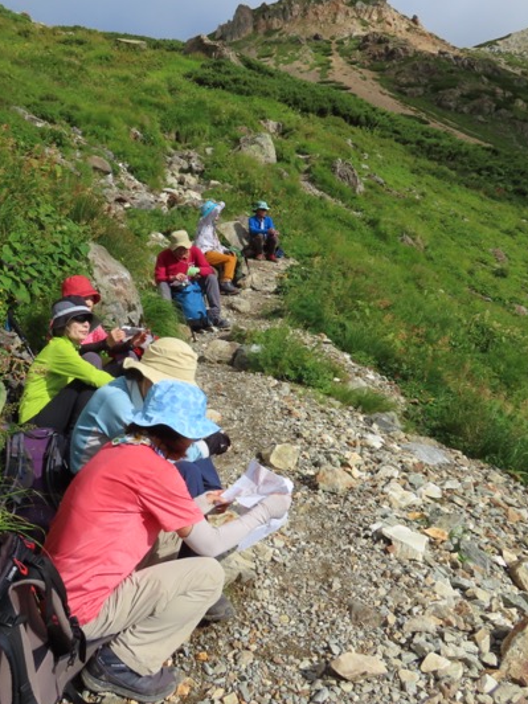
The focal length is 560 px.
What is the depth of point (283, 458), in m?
5.172
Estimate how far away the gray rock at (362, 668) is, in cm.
305.3
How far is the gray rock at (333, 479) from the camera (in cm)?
486.3
